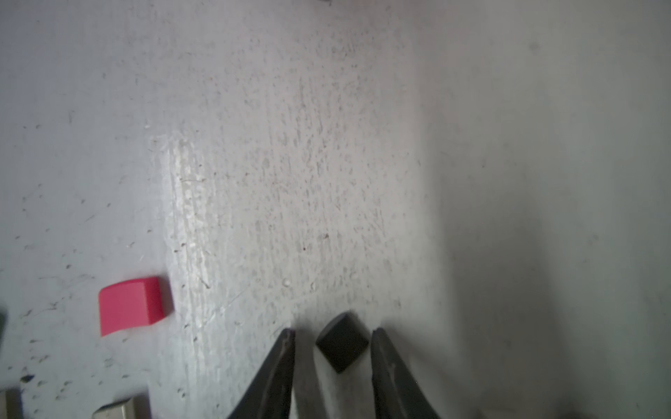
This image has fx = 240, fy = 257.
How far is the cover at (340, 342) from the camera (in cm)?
9.8
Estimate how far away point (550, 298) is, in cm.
10.6
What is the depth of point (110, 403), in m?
0.093
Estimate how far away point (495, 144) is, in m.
0.111
